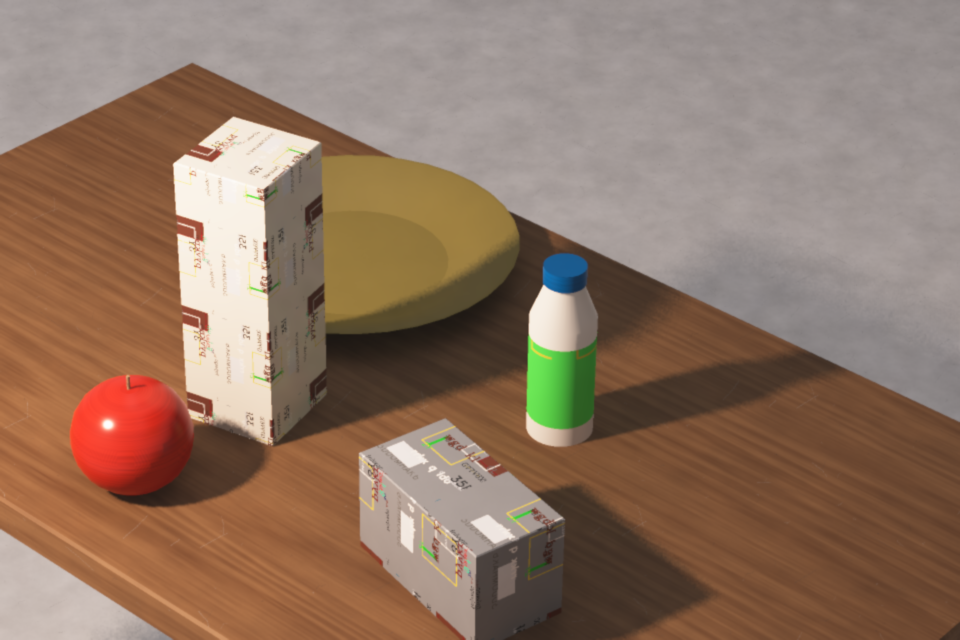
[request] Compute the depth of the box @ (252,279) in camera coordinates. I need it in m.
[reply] 1.81 m
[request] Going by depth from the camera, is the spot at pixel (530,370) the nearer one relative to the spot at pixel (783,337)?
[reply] Yep
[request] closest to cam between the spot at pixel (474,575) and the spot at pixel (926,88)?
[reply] The spot at pixel (474,575)
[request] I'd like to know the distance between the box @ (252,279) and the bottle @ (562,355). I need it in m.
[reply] 0.22 m
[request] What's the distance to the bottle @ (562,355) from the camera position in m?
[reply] 1.84 m
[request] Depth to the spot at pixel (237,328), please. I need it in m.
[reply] 1.84 m
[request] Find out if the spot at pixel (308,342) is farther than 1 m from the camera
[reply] Yep
